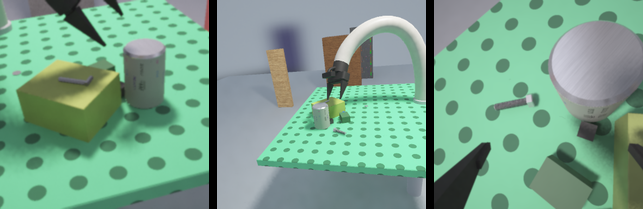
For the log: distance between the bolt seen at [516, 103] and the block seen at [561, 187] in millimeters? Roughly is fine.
125 mm.
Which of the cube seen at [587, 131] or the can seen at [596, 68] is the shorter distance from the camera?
The can.
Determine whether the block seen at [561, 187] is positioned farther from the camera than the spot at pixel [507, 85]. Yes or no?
No.
